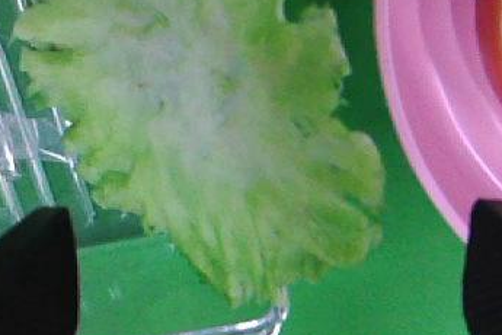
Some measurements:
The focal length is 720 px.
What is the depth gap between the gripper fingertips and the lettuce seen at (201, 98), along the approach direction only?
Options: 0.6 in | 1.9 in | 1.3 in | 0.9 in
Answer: 1.9 in
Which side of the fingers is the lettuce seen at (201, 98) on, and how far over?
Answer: Left: 0.6 in
